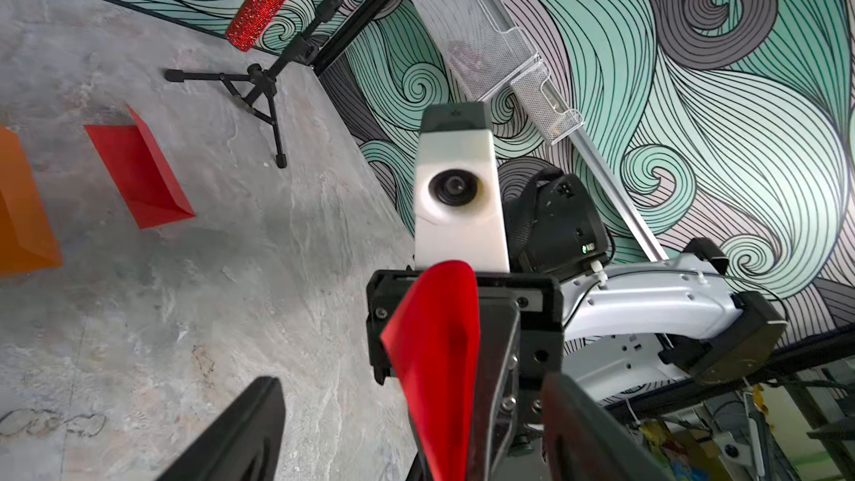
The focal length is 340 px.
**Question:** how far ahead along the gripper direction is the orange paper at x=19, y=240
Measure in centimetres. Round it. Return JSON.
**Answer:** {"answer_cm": 17}

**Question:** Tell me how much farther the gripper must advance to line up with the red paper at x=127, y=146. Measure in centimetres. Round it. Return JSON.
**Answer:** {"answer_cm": 30}

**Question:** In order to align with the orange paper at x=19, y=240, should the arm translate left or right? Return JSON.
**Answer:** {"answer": "left"}

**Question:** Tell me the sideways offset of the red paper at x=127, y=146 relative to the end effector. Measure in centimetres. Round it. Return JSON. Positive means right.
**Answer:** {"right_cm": -32}

